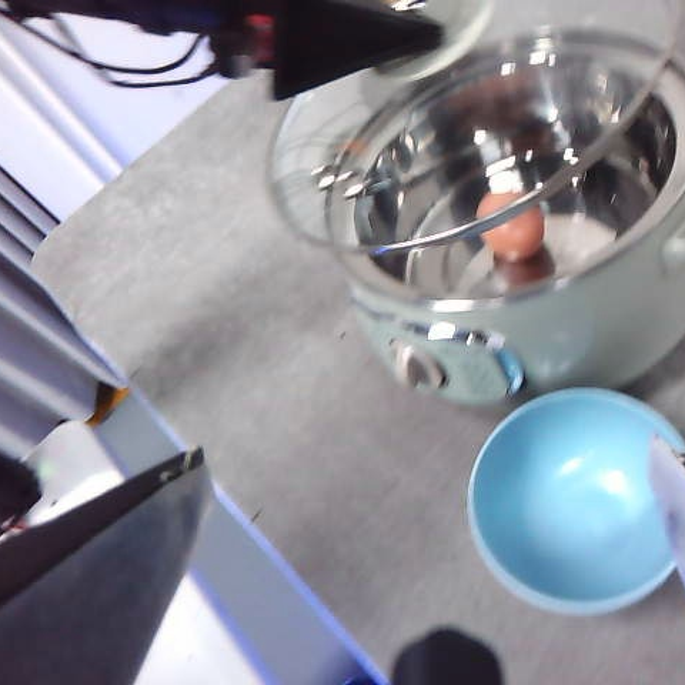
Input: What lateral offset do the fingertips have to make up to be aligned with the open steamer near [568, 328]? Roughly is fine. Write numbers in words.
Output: Seven centimetres right.
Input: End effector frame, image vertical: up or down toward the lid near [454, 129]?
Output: Up.
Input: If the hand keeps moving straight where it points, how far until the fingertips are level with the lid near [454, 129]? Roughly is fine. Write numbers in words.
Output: Thirty-seven centimetres.
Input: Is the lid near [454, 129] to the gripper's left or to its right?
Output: Right.
